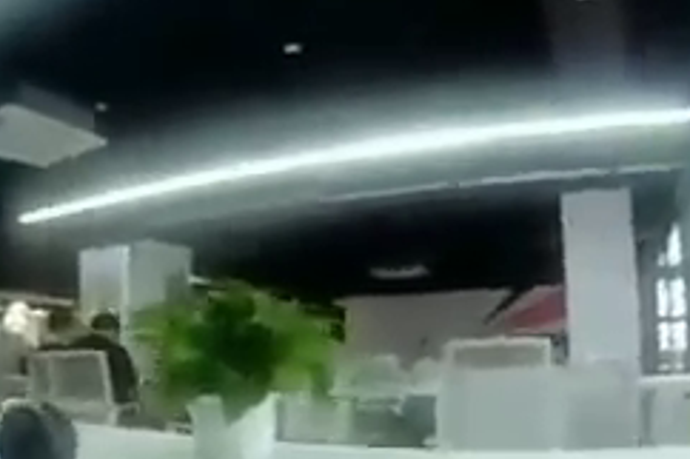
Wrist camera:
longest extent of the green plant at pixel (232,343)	11 inches
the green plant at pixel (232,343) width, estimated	8 inches
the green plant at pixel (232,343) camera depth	35 inches
